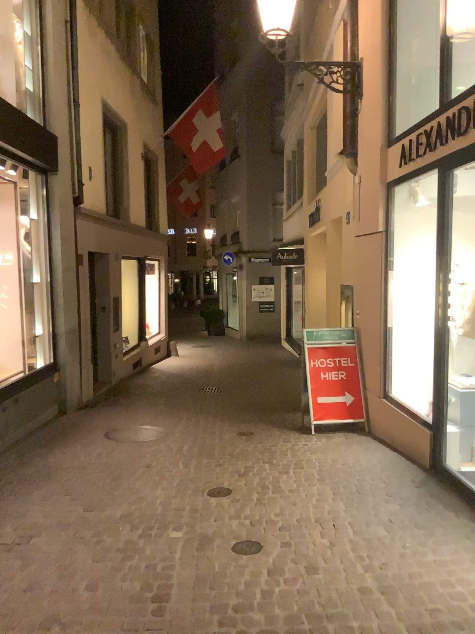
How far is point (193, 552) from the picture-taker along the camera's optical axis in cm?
317

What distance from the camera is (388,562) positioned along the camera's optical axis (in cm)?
299

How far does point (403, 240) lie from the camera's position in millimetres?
4598

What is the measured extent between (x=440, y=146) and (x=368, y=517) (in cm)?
279

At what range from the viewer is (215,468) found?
4.69 metres

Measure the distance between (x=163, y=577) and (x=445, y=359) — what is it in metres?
2.62

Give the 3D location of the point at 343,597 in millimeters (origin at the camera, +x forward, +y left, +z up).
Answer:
(2670, -545, -1454)

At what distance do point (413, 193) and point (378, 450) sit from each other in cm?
237

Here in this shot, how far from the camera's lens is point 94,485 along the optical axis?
4289 millimetres

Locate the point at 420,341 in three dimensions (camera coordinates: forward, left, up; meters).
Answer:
(4.40, -1.54, -0.27)

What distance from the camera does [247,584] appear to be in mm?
2803

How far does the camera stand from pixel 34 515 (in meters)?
3.72

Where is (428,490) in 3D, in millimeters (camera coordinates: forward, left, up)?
(3947, -1437, -1352)

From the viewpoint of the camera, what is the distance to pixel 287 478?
4.38 metres

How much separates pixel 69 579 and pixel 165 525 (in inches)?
32.1

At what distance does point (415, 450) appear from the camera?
4.47 m
